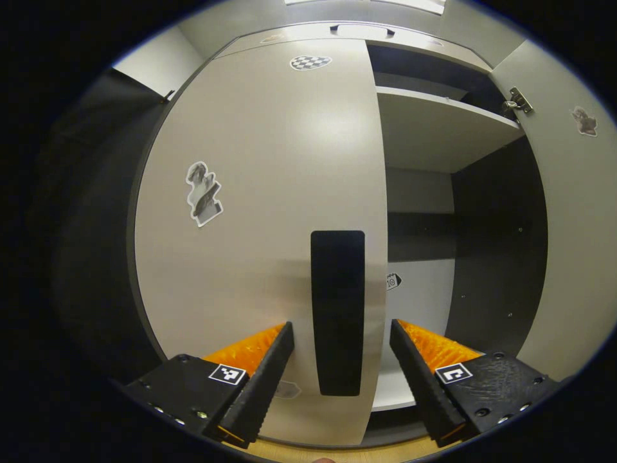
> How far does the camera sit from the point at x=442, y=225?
About 15.5 inches.
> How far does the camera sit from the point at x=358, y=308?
About 4.1 inches.
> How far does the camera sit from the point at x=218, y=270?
About 5.9 inches.
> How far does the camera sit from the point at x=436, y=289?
About 15.5 inches.
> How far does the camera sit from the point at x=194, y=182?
About 6.1 inches.
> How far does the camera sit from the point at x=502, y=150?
About 7.8 inches.
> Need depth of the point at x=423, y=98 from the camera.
About 6.3 inches.
